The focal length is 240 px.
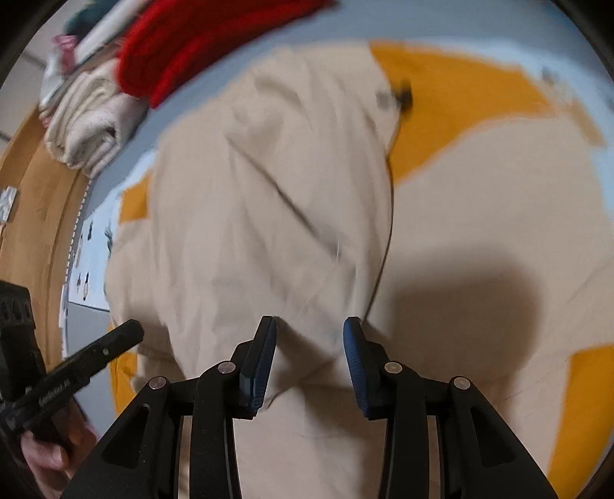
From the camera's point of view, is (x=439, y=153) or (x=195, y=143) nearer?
(x=439, y=153)

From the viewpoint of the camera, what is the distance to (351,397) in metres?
0.120

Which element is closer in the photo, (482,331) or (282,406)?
(482,331)

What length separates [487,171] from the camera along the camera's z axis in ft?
0.371

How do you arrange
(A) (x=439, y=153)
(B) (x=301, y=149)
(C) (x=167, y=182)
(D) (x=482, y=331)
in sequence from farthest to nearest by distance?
(C) (x=167, y=182) > (B) (x=301, y=149) > (A) (x=439, y=153) > (D) (x=482, y=331)

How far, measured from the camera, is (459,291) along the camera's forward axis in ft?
0.359

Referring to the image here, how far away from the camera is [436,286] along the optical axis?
116mm

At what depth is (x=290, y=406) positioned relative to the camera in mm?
132

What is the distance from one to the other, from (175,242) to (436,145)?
23.4 centimetres

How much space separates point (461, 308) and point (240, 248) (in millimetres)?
144

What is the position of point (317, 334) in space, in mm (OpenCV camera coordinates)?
(5, 42, 130)

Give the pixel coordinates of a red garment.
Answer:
(200, 34)

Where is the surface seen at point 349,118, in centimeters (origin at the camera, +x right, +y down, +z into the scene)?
(3.0, -10.5, 15.2)

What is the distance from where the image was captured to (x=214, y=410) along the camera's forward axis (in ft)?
0.186

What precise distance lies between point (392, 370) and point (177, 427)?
0.079 meters

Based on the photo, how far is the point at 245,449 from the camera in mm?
137

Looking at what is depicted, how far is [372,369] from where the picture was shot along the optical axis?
7.8 cm
